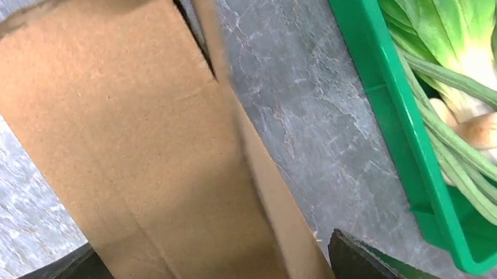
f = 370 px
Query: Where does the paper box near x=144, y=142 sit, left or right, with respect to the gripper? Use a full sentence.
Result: Compared with the jaws, the paper box near x=144, y=142 is off to the left.
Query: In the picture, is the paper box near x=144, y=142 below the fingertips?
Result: No.
